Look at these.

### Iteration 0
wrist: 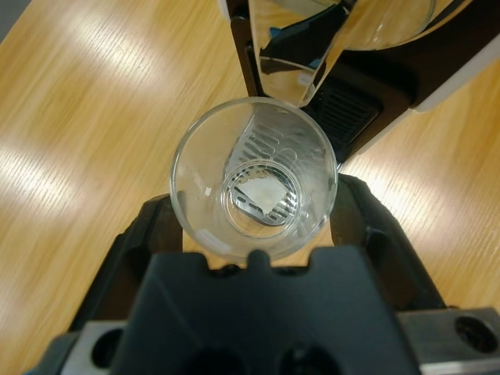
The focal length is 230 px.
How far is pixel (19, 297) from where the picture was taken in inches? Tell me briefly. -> The depth is 8.8 inches.
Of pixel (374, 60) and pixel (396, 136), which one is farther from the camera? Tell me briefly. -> Pixel (396, 136) is the more distant one.

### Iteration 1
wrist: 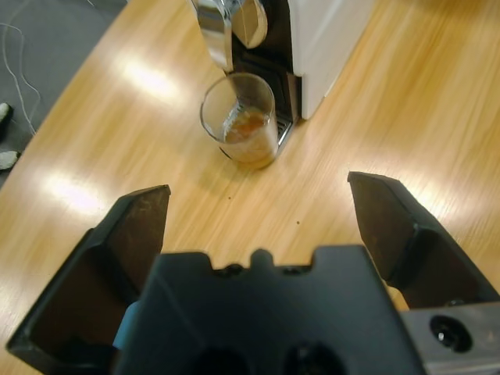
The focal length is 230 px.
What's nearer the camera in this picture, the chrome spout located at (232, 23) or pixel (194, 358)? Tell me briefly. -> The nearer one is pixel (194, 358).
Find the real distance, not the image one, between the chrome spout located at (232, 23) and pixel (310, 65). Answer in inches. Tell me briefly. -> About 3.4 inches apart.
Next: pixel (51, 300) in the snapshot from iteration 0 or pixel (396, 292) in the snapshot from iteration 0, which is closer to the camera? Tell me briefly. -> The closer one is pixel (396, 292) in the snapshot from iteration 0.
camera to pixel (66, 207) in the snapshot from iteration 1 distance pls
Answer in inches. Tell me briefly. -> Depth: 14.4 inches.

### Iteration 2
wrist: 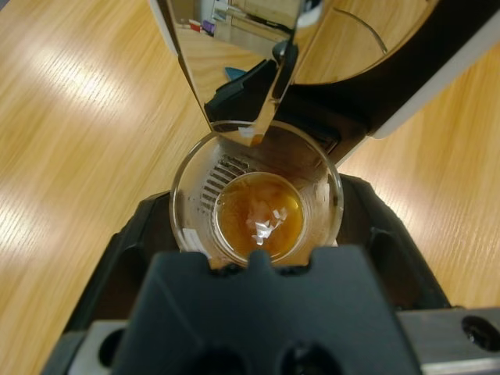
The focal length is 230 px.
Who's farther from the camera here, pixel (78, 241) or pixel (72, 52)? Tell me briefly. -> Pixel (72, 52), it's more distant.
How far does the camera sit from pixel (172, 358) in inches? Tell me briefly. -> That's 1.6 inches.
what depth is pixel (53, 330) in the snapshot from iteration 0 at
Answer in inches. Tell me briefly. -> I'd estimate 8.6 inches.
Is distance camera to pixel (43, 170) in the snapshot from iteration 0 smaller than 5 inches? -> No.
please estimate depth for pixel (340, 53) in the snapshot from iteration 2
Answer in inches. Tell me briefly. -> Looks like 2.4 inches.
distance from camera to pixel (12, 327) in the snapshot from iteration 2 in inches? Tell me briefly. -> Somewhere near 7.4 inches.
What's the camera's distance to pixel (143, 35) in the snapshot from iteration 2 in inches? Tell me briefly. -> 9.5 inches.
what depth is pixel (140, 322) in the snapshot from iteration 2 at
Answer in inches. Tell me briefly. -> Looks like 1.8 inches.
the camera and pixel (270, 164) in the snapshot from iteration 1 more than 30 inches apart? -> No.
